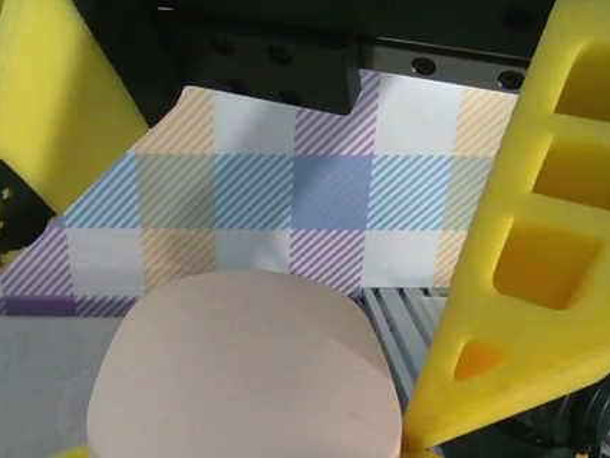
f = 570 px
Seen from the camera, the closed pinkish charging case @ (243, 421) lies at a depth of 6.6 cm.
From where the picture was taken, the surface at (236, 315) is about 8.8 cm away.
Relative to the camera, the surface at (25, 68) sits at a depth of 10.8 cm.
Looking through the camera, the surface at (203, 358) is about 7.7 cm away.
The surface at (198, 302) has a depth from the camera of 8.9 cm.
